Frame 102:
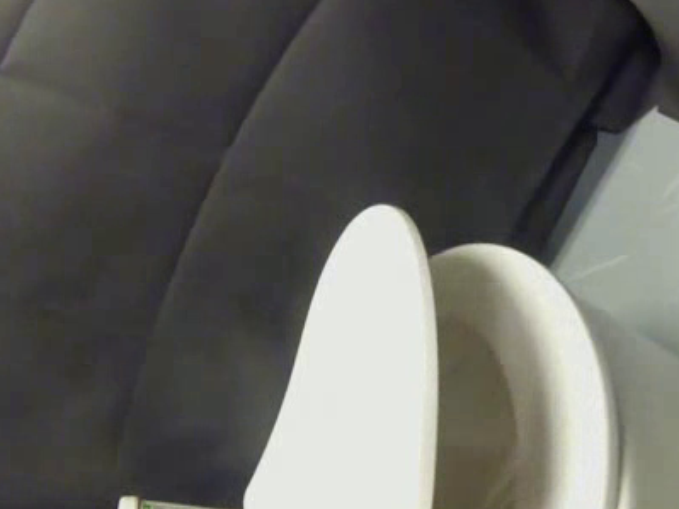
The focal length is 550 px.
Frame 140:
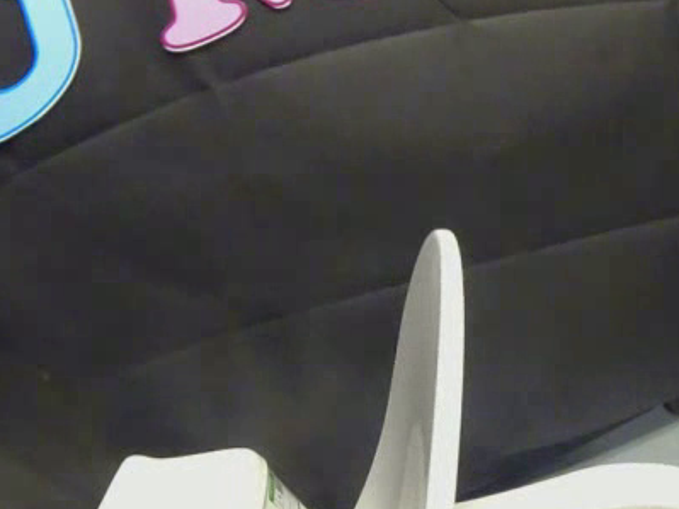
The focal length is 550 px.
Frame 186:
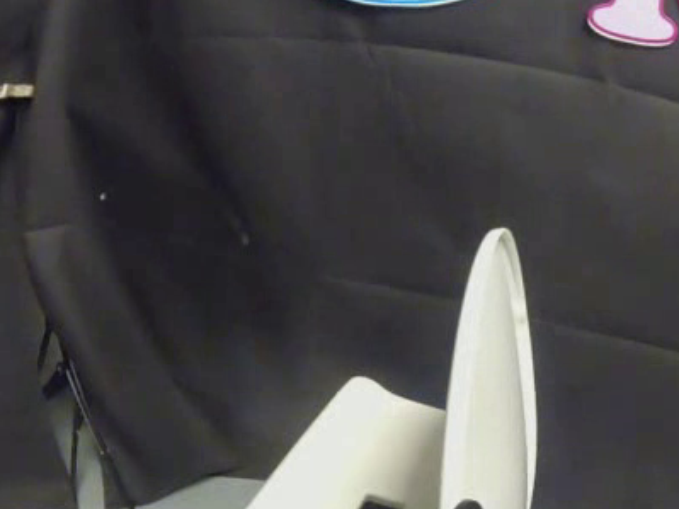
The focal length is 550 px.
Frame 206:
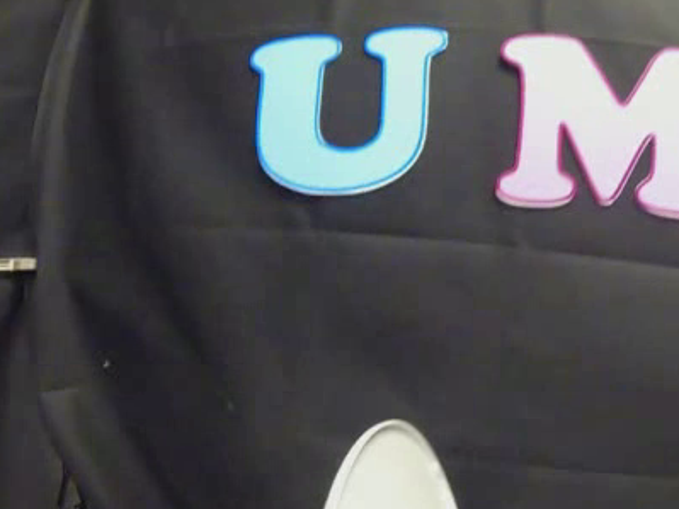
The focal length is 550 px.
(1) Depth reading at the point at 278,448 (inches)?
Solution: 38.9 inches
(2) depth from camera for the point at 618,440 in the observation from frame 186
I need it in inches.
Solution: 31.9 inches
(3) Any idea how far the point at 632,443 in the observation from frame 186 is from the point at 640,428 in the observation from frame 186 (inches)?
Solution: 1.6 inches
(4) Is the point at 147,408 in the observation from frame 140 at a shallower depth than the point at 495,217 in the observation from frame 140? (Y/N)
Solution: N
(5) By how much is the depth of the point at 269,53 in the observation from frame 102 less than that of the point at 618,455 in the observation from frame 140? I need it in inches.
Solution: 11.9 inches
